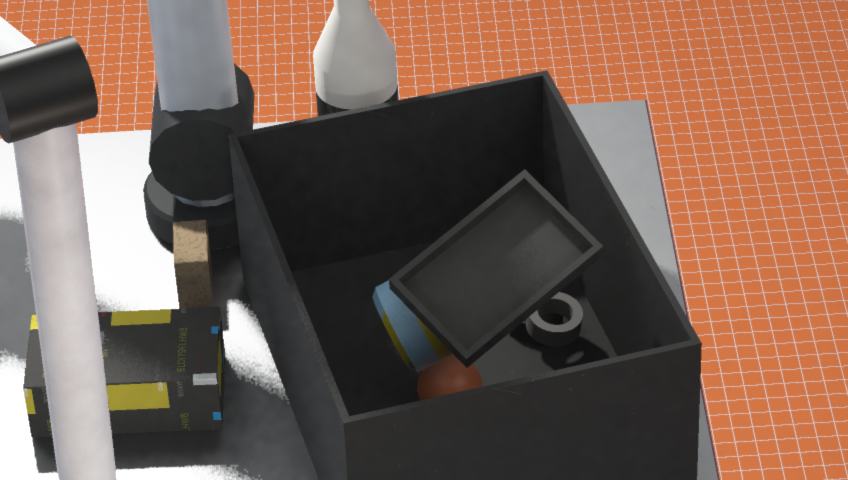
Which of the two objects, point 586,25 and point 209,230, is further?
point 586,25

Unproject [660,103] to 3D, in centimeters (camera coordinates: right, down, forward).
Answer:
(36.1, -20.8, 426.8)

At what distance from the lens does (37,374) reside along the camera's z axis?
242.5 centimetres

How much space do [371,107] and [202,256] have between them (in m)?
0.206

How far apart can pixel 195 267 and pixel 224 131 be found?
12.8 cm

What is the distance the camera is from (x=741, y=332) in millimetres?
3849

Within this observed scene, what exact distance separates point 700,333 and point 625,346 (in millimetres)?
1400

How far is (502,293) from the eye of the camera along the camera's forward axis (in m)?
2.360

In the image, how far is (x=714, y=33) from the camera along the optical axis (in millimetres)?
4406

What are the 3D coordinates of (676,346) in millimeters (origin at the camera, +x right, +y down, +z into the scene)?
(204, 86, 2256)

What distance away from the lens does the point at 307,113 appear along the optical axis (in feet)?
14.046

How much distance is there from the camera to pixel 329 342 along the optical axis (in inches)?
99.60

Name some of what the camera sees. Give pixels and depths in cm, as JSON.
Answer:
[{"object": "tray", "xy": [495, 268], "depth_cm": 237.0}]

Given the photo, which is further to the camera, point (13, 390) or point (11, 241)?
point (11, 241)

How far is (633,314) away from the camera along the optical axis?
2419 mm

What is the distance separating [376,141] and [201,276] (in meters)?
0.202

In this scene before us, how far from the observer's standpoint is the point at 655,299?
2341mm

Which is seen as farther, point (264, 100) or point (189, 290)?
point (264, 100)
